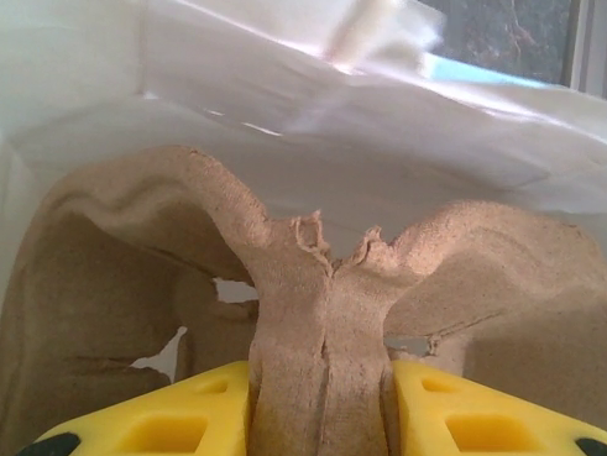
Of pixel <163, 339> and the brown tray at <324, 278>, which lies nearer to the camera?
The brown tray at <324, 278>.
Pixel <524, 62> — depth (cm)?
45 cm.
What is the Euclidean distance between pixel <162, 282> and the brown tray at <324, 278> (cm)?
6 cm.
Distance from camera: which is greater, pixel <83, 179> or pixel <106, 310>?
Pixel <106, 310>.
Tell me the distance between the camera and pixel <162, 282>. I need it in cm.
13 cm.
